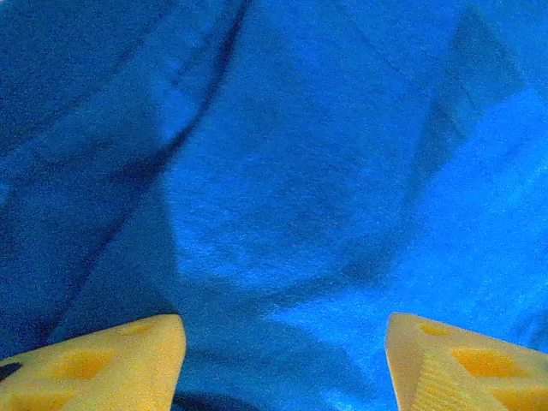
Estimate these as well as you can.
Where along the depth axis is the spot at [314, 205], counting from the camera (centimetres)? Approximately 8.9cm.
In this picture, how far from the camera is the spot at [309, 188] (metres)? 0.087m.
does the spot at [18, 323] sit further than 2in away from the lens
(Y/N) Y
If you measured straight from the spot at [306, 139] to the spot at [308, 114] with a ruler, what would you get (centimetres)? I'd say 0.6cm.
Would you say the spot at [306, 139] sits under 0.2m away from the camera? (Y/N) Y
